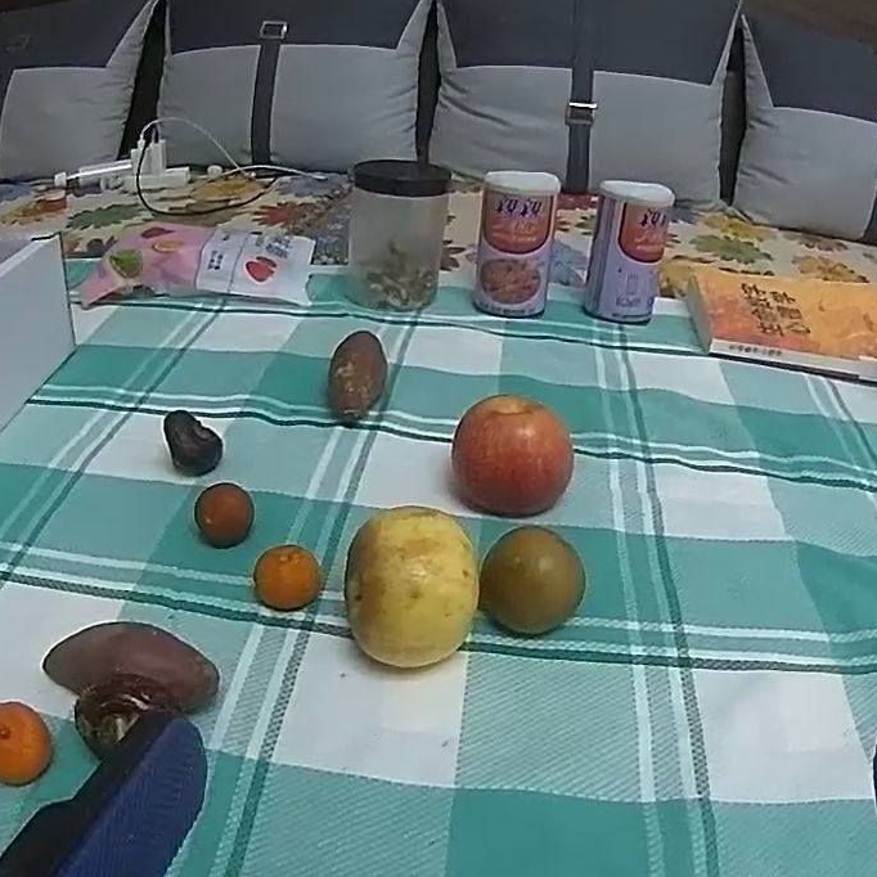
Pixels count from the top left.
Which way along the image's horizontal axis does the brown-green round fruit seen at (534, 580) need to go to meet the brownish fruit seen at (355, 383)? Reply with left or right. Answer: left
Give the horizontal direction the book has to move in to be centred in the image. Answer: left
Does the book appear to the left or to the right of the red apple in the frame? Answer: right
